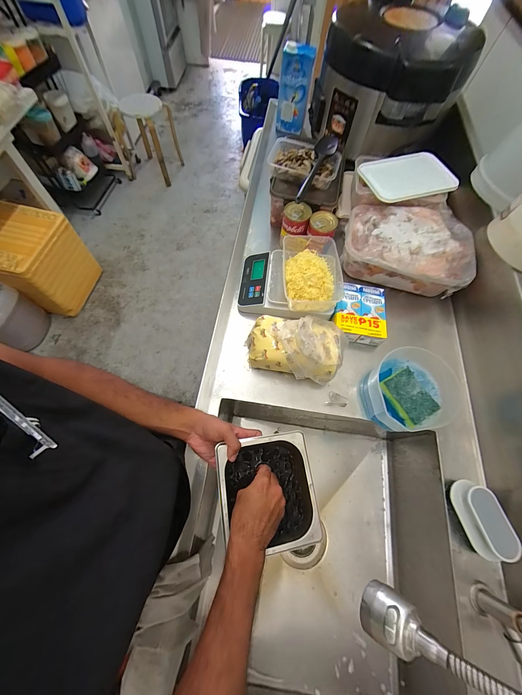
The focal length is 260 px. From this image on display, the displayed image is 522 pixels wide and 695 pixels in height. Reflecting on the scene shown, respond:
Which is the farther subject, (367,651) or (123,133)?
(123,133)

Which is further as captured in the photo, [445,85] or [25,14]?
[25,14]

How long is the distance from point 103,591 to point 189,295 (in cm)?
147.7

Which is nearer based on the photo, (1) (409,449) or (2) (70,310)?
(1) (409,449)

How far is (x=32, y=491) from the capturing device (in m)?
0.220

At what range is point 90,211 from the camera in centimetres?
161.5

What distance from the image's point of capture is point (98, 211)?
65.22 inches

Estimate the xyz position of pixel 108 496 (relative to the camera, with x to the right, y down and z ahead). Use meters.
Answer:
(-0.170, 0.167, 0.289)

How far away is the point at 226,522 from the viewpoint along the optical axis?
16.03 inches

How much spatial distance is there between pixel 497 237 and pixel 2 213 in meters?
1.775

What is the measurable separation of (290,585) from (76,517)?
538 millimetres

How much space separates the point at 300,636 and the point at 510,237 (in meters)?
0.876

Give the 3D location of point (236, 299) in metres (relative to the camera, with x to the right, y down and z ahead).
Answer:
(-0.060, -0.116, 0.623)

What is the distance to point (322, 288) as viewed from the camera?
545 millimetres

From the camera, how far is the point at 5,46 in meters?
1.070

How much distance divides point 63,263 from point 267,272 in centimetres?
124.3

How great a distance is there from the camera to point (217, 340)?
0.576m

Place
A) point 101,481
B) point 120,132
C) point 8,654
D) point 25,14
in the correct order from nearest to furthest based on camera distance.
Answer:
point 8,654 < point 101,481 < point 25,14 < point 120,132

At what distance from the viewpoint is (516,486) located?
0.460 meters

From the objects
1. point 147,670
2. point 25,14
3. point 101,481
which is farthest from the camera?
point 25,14

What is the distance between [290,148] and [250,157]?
348 mm

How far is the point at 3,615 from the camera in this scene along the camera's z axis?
0.167 metres

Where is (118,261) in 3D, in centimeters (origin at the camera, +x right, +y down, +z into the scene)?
(-88.2, -53.2, 159.8)
